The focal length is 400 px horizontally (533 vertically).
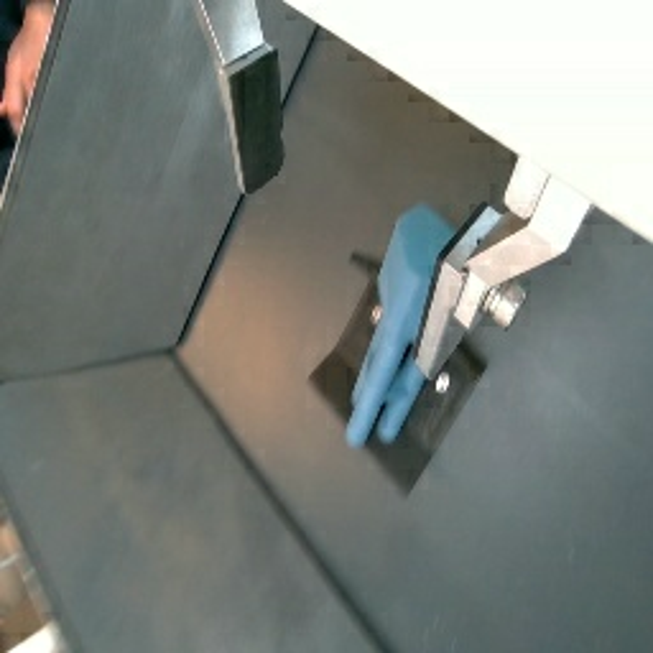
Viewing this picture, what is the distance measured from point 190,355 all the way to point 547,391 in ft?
1.27

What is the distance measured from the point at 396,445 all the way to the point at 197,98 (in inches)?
12.90

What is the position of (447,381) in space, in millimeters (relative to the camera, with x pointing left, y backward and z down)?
(-113, -348, 36)

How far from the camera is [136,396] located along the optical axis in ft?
1.57

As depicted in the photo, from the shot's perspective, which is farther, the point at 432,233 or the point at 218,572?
the point at 218,572

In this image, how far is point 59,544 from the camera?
40.2 centimetres

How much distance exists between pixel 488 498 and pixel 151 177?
1.350 ft

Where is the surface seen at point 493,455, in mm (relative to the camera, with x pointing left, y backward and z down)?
(-151, -343, 84)

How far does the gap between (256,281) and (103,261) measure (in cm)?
17.6

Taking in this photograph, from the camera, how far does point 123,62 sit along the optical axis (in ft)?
1.28

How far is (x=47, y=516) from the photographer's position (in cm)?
41.2

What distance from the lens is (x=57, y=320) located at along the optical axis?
0.47 metres

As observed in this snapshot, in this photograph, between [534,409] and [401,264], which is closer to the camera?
[401,264]

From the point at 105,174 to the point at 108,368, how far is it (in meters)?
0.18

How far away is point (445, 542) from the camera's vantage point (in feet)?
1.19

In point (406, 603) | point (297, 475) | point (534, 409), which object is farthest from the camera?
point (297, 475)

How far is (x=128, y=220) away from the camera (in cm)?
44.0

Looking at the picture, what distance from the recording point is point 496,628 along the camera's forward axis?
342 millimetres

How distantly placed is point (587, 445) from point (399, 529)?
6.68 inches

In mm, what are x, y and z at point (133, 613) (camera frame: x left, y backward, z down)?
(179, -380, 208)

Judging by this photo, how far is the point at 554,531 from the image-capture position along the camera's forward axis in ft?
1.06

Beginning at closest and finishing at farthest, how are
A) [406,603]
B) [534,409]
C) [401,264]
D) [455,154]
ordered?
[401,264], [534,409], [455,154], [406,603]
